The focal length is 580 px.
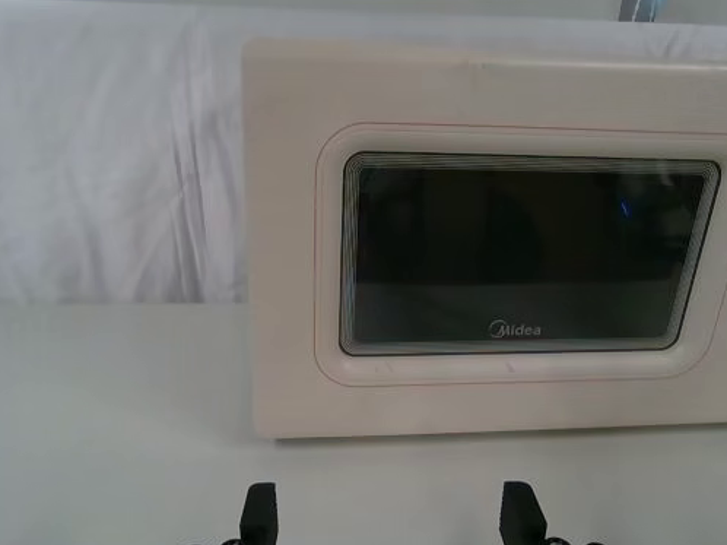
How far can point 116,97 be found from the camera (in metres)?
0.616

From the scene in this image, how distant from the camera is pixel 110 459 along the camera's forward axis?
0.371 metres

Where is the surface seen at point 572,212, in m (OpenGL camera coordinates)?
(0.123, 0.035, -0.342)

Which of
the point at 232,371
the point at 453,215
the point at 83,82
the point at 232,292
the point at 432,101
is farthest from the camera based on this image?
the point at 232,292

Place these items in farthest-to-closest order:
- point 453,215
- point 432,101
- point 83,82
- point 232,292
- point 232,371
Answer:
point 232,292 → point 83,82 → point 232,371 → point 453,215 → point 432,101

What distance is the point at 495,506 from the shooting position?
333mm

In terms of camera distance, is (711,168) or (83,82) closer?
(711,168)

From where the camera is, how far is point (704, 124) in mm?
329

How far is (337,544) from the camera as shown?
11.95 inches

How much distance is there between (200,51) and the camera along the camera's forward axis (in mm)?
613

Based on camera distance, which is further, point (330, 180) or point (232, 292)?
point (232, 292)

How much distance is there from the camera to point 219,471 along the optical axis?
36.3 cm

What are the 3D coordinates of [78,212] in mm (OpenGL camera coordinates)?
(-320, 67, -645)

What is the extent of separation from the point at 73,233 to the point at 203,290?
15.7 cm

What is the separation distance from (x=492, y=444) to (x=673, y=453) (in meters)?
0.122

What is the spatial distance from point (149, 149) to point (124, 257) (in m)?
0.129

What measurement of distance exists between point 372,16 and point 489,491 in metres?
0.506

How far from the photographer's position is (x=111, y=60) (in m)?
0.605

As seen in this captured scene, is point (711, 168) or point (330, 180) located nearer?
point (330, 180)

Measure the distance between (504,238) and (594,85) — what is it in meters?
0.094

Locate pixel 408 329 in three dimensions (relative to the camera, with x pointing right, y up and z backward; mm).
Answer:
(27, -35, -354)

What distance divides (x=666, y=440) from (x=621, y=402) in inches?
1.86

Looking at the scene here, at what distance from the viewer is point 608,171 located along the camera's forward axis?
0.335 m
